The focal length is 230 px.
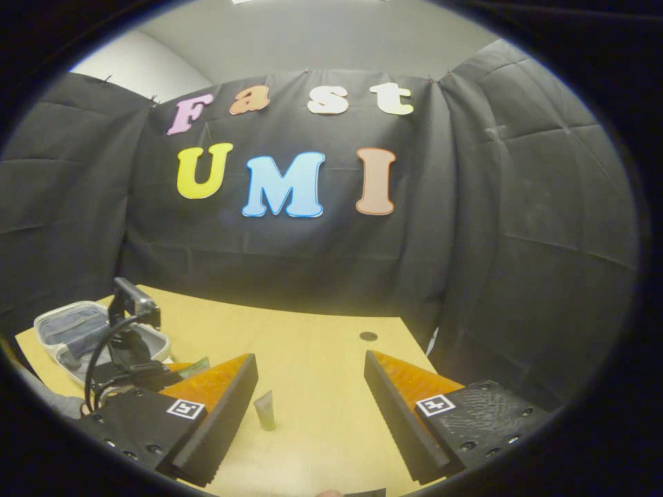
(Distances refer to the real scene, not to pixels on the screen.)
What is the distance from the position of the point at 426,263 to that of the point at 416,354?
0.44 meters

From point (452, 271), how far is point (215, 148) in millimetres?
1177

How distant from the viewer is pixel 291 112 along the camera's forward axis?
0.84m

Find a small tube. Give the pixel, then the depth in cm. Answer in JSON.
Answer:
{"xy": [264, 411], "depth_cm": 22.3}

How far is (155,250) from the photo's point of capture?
855mm

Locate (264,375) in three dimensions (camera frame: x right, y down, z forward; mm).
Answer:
(-137, 302, 396)

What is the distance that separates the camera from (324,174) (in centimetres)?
85.6

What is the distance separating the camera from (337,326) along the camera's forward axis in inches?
26.13

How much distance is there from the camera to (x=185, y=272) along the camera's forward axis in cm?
87.5

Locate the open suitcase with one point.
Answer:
(75, 331)

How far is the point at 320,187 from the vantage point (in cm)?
86.1

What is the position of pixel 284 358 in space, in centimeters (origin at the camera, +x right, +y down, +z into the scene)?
(-10.6, 29.2, 46.8)

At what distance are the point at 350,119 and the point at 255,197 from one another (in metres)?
0.56

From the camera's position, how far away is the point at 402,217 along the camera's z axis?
2.833ft

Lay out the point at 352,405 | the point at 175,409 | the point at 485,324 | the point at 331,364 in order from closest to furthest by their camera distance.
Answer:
the point at 175,409
the point at 352,405
the point at 331,364
the point at 485,324

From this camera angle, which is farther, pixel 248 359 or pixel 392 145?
pixel 392 145

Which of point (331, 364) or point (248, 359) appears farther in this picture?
point (331, 364)

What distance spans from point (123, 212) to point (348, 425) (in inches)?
54.41

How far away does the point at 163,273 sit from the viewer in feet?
2.82
